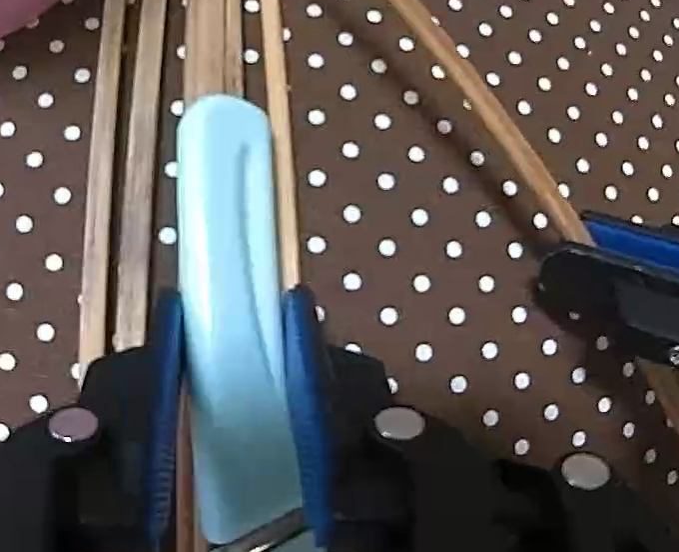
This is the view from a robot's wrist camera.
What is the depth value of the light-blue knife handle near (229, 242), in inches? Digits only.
4.7
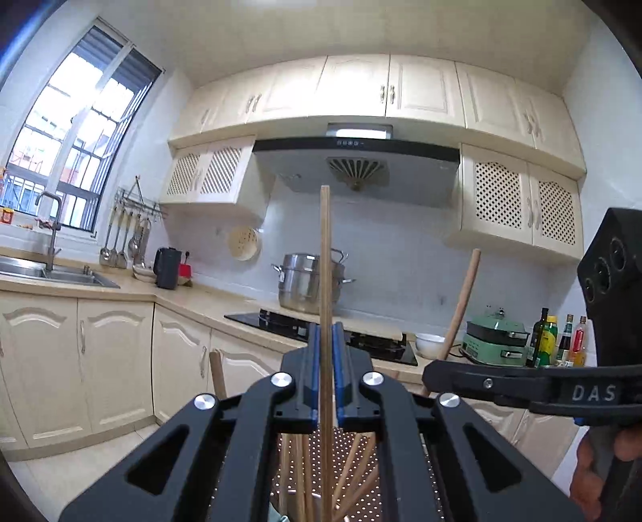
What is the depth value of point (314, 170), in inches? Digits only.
46.8
